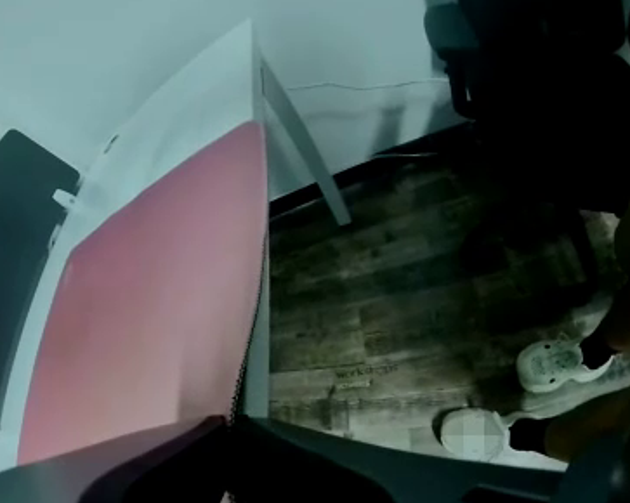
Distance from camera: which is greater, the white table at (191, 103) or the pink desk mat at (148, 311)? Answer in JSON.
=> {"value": "white table"}
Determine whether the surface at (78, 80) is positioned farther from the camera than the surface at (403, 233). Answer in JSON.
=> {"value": false}
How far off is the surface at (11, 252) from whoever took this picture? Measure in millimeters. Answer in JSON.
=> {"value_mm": 317}
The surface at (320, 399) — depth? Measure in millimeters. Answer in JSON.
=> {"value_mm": 764}
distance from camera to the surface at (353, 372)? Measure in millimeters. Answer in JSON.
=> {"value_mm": 784}
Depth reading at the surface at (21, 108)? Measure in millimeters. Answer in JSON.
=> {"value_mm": 433}
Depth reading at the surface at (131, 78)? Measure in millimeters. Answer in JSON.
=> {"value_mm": 548}
